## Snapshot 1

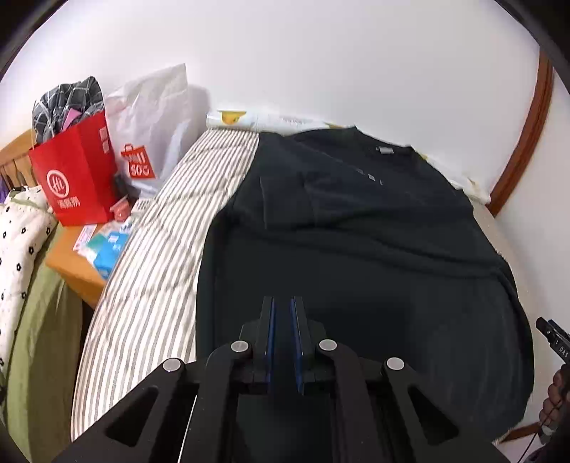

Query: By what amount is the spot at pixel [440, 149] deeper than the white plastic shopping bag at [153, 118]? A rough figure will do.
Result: about 128 millimetres
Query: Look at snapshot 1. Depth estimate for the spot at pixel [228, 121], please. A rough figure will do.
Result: about 414 millimetres
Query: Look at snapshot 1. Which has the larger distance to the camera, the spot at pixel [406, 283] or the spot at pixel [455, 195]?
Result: the spot at pixel [455, 195]
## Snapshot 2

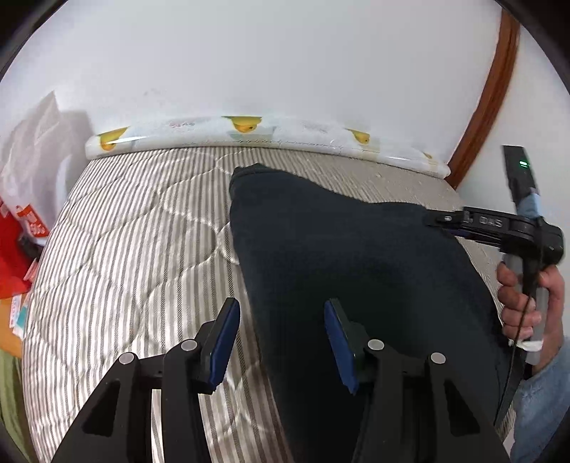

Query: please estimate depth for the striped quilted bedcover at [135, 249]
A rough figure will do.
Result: about 188 millimetres
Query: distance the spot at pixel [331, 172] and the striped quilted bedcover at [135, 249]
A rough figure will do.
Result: about 309 millimetres
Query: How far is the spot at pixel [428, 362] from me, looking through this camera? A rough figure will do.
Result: about 62 millimetres
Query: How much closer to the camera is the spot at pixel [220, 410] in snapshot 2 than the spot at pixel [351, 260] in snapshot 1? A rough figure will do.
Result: 117 millimetres
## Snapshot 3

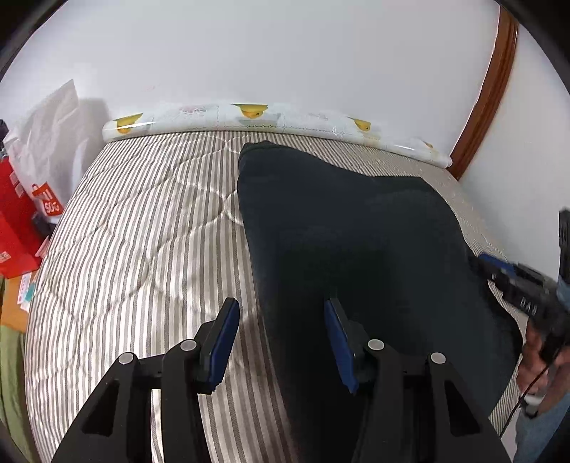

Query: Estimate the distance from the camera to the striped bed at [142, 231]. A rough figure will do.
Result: about 197 millimetres
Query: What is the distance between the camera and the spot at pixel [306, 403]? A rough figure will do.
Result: about 103 millimetres
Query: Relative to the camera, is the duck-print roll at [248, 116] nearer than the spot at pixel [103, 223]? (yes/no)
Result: no
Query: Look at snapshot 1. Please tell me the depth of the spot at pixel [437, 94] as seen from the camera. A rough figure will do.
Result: about 356 millimetres
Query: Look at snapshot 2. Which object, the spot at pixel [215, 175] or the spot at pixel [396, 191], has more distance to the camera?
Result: the spot at pixel [396, 191]
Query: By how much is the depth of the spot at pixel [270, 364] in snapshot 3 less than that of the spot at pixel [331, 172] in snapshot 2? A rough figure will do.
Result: 202 millimetres
